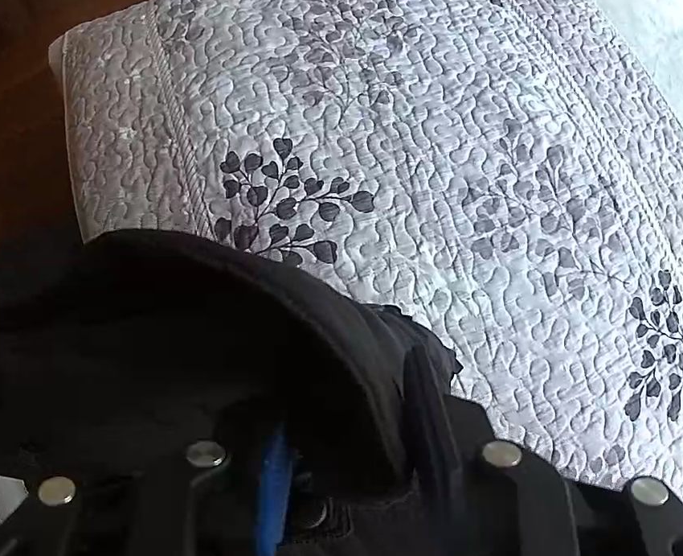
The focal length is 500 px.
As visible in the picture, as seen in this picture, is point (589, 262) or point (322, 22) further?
point (322, 22)

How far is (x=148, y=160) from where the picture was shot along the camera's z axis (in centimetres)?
51.6

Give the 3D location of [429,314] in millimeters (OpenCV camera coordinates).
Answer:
(85, 35, 470)

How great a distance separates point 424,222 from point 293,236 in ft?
0.435

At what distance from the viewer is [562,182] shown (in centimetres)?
51.2

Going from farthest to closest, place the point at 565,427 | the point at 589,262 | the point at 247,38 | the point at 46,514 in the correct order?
the point at 247,38, the point at 589,262, the point at 565,427, the point at 46,514

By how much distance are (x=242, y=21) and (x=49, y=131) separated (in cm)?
89.4

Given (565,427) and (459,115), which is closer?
(565,427)

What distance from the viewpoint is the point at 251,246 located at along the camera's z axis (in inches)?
19.06

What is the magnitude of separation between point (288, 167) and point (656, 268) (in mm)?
436

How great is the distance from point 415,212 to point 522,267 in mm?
126

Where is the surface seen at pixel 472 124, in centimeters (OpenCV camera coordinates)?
(14.9, -17.3, 52.5)

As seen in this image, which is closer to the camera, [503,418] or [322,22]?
[503,418]

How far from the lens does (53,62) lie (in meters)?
0.604

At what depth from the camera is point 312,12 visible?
56.5 centimetres

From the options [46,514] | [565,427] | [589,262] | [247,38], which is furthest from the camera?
[247,38]

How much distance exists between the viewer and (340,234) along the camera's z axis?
0.485 m

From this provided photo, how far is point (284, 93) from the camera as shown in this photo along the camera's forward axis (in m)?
0.529

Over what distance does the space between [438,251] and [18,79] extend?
1.430m

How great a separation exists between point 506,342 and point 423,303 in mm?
92

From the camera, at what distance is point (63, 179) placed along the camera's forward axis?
1096 millimetres

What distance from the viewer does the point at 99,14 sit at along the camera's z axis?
124.2 centimetres

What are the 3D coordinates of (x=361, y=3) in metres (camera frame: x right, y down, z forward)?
(0.024, -0.357, 0.573)
